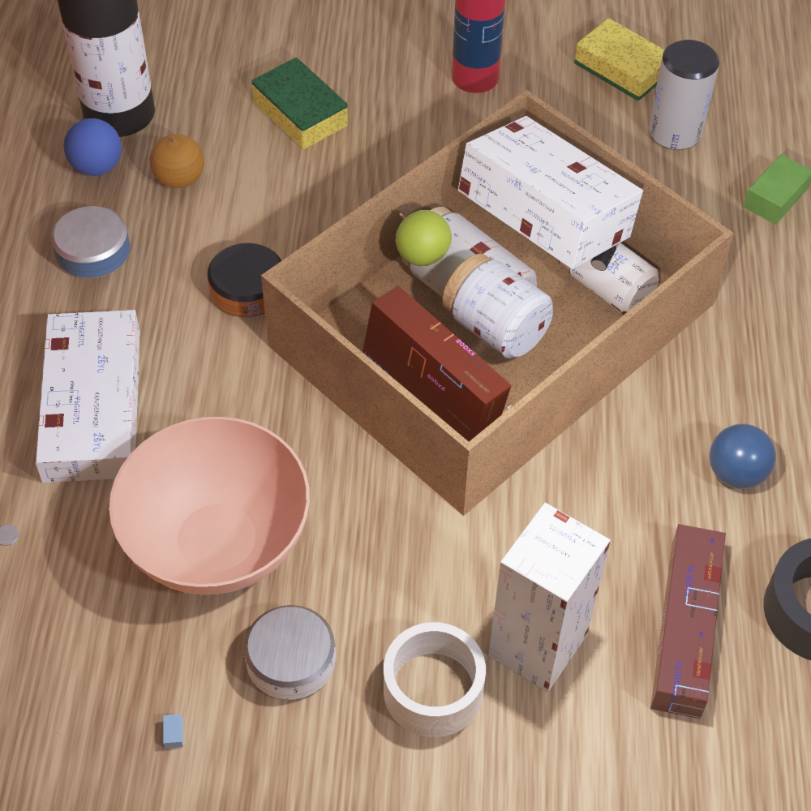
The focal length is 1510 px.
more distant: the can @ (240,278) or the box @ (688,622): the can
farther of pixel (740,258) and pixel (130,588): pixel (740,258)
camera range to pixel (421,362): 1.53 meters
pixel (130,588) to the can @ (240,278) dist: 0.38 meters
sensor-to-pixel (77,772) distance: 1.37 meters
